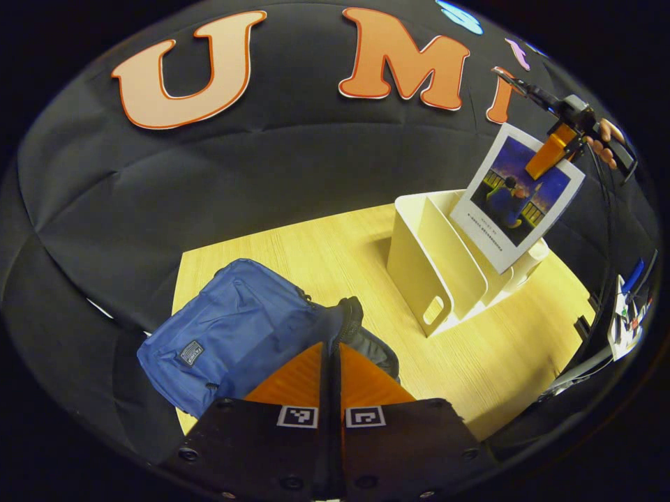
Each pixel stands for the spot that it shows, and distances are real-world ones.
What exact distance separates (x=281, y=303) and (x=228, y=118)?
16.57 inches

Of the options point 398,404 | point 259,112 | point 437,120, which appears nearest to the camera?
point 398,404

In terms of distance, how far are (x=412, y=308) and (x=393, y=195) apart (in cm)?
43.6

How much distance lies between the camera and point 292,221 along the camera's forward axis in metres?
0.637

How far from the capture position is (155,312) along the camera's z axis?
1.659ft

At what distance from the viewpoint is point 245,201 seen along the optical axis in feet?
1.711

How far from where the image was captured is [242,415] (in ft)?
0.171

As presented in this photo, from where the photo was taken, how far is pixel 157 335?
26.1 cm

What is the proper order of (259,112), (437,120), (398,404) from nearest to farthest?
1. (398,404)
2. (259,112)
3. (437,120)

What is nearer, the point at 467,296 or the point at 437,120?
the point at 467,296

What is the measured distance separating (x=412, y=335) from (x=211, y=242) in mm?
584

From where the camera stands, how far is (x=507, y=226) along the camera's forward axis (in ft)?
0.927

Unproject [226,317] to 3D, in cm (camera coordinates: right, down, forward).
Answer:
(-17.6, 12.3, 31.8)

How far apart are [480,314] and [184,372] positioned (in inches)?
22.58

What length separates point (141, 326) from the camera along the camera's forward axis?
1.479ft

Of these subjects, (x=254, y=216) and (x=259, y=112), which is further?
(x=254, y=216)

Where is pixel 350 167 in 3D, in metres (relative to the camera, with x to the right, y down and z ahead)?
(0.042, -0.249, 0.549)

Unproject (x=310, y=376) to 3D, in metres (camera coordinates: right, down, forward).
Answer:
(-0.011, 0.069, 0.093)

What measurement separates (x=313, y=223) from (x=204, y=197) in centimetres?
31.9

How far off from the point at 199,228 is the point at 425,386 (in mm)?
664

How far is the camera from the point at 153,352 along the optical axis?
235 millimetres

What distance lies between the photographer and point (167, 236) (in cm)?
48.8
